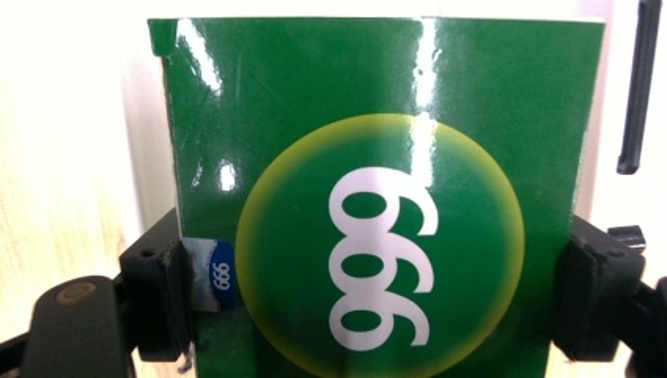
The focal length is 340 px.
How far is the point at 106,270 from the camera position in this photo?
0.240 meters

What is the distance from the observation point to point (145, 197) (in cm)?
23.2

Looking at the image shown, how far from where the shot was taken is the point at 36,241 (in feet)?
0.753

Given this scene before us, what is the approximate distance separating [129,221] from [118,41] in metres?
0.116

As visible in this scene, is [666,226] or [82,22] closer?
[82,22]

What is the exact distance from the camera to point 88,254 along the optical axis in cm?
23.6

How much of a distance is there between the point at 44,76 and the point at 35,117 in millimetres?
26

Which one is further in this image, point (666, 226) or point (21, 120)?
point (666, 226)

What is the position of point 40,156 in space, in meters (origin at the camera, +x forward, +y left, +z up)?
(0.218, 0.188, 0.021)

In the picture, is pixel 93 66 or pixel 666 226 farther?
pixel 666 226

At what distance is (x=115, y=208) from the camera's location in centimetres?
23.2

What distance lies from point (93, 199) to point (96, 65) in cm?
8.7

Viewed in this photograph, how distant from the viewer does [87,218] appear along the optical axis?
0.231 metres

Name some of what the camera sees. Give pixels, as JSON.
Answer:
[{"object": "glossy green carton", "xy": [378, 196]}]

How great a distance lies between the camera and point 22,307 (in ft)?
0.780

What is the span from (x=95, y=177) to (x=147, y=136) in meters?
0.045

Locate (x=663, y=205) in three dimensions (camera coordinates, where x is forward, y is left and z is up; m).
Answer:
(0.271, -0.263, -0.013)

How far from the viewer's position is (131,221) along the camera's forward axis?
0.235 metres
